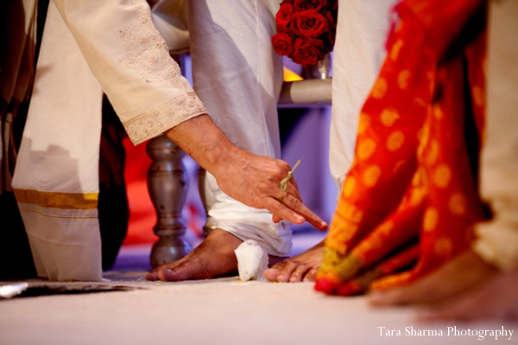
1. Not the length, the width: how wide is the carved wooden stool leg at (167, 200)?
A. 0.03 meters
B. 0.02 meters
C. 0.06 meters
C
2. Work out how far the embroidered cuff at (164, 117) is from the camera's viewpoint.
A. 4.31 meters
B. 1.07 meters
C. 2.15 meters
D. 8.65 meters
B
